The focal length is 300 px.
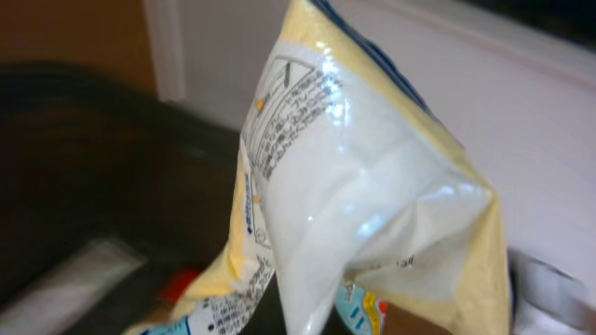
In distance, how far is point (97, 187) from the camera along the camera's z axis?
39.9 centimetres

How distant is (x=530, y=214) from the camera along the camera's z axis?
52.6 centimetres

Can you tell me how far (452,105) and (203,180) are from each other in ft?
1.258

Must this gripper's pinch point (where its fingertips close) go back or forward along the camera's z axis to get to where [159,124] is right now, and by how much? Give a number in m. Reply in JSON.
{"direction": "forward", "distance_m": 0.250}

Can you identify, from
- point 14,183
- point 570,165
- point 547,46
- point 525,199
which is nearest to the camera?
point 14,183

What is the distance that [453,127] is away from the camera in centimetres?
48.9

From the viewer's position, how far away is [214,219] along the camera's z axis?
1.290ft

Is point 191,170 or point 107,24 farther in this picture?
point 107,24

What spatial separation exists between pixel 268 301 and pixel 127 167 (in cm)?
39.9

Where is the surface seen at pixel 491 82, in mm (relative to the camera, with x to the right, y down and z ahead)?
(276, -124, 431)

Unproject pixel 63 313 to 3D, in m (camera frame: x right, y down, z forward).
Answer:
(-0.281, 0.173, 0.357)

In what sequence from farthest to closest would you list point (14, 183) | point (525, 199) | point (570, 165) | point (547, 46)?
point (525, 199) → point (570, 165) → point (547, 46) → point (14, 183)

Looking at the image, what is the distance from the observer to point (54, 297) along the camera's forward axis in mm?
367

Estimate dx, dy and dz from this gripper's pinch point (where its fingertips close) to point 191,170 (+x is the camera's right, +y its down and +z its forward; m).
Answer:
(-0.128, -0.031, 0.266)

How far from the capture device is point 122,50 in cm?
52.4

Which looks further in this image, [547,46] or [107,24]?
[107,24]

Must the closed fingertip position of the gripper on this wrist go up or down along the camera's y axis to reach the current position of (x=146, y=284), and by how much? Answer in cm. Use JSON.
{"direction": "down", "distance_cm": 12.2}

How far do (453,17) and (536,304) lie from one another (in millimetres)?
488

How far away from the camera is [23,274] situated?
0.366 m

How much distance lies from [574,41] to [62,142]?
24.50 inches

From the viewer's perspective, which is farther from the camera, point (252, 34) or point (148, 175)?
point (252, 34)

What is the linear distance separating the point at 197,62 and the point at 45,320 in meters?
0.475

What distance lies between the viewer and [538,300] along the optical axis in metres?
0.512

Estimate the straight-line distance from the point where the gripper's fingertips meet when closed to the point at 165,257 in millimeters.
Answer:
399

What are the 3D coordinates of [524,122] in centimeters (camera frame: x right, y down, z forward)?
(33.4, -6.8, 44.3)

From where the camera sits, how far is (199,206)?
390mm

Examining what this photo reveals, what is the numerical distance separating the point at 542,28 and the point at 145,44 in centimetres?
62.2
